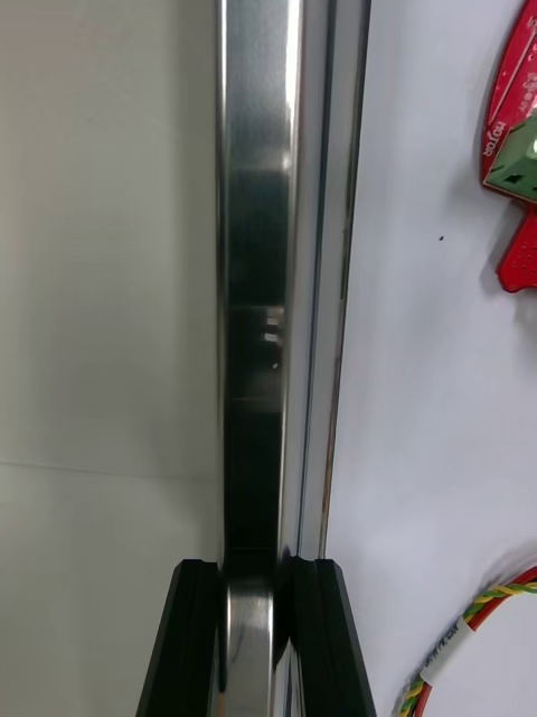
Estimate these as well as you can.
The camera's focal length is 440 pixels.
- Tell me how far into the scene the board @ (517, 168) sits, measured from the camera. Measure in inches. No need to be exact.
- approx. 3 in
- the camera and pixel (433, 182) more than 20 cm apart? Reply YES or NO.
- NO
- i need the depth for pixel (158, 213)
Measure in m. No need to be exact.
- approx. 0.09 m
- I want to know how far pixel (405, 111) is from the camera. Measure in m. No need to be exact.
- approx. 0.08 m
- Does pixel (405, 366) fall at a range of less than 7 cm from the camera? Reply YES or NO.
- NO
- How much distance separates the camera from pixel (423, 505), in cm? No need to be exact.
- approx. 11 cm
